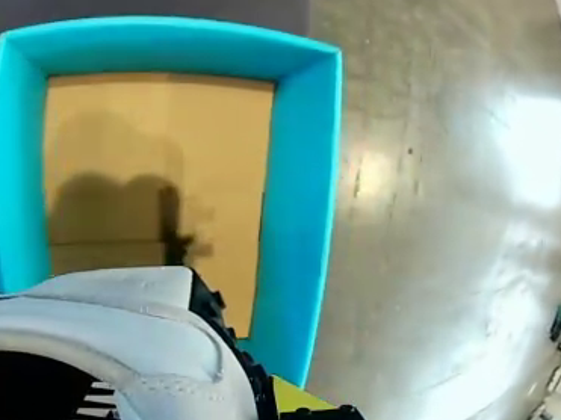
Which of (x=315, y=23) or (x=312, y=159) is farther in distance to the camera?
(x=315, y=23)

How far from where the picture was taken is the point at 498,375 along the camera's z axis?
110.99 inches

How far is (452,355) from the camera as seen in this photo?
2155mm

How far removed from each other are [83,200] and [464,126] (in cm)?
205.1

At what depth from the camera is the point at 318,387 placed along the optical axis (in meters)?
1.575

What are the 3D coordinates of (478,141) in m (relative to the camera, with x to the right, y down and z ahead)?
(1.325, -0.507, 1.808)

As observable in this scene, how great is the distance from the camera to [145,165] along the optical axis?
0.345 metres

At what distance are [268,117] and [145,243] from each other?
0.219 m

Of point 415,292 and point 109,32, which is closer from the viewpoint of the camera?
point 109,32

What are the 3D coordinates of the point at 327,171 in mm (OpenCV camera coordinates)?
(43, -36, 291)

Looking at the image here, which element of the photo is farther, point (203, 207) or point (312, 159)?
point (203, 207)

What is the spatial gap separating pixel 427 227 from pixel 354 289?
583mm

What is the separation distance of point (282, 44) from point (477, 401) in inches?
161.91

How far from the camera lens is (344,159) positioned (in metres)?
1.388

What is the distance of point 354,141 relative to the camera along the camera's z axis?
1397 mm

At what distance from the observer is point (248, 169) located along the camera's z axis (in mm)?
395

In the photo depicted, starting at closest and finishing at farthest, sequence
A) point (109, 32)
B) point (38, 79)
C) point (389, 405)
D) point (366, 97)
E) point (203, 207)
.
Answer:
1. point (109, 32)
2. point (38, 79)
3. point (203, 207)
4. point (366, 97)
5. point (389, 405)

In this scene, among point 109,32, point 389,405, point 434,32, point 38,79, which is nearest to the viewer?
point 109,32

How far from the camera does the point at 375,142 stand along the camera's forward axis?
4.761ft

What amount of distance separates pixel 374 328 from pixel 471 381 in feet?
6.333

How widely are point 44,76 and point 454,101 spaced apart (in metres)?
1.989

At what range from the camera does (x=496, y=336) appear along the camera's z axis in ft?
8.106

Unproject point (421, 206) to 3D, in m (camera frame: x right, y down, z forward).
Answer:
(0.778, -0.043, 1.646)
